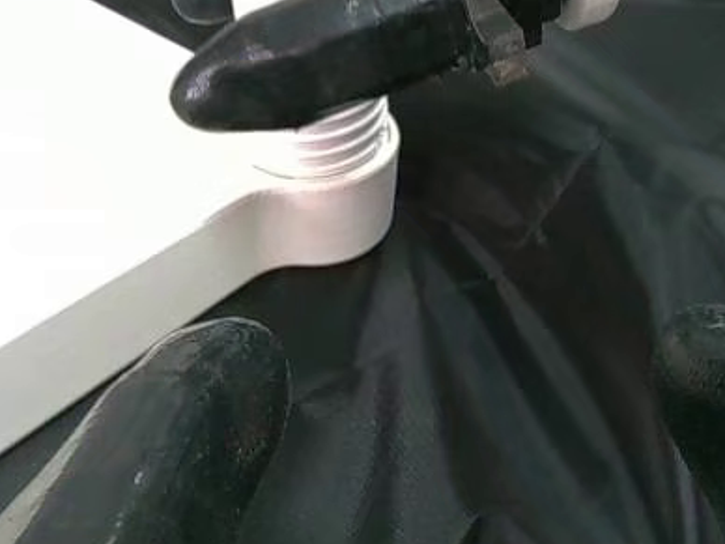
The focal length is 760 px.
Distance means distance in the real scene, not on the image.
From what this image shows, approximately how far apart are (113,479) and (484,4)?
5.10 inches

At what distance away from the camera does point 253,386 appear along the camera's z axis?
0.09 meters

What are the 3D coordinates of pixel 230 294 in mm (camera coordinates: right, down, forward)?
(-38, 7, 223)

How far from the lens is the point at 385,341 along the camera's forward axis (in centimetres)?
21.1

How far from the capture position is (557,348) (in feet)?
0.68

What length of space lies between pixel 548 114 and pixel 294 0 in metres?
0.15

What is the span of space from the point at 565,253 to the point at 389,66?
100 mm

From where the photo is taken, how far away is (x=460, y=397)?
0.20 metres

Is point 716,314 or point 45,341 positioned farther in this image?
point 45,341

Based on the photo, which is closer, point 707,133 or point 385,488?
point 385,488

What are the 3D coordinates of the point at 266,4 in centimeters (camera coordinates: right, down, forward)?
(-2.2, -6.1, 17.6)

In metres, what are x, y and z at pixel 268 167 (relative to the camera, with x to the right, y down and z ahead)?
(-0.025, -0.028, 0.205)

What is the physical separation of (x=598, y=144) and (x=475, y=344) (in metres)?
0.11

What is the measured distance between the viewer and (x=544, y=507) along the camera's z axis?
175 millimetres

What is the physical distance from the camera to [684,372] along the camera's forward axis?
90 mm

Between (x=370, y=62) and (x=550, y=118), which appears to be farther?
(x=550, y=118)

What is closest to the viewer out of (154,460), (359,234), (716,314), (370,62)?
(154,460)

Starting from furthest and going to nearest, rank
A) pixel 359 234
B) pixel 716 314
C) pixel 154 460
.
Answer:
pixel 359 234
pixel 716 314
pixel 154 460

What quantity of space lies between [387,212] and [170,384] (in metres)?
0.16

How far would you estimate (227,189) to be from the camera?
0.663ft

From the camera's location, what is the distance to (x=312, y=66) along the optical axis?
0.16 meters

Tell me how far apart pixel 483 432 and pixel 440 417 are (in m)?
0.01

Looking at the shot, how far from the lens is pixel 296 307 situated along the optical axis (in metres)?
0.22
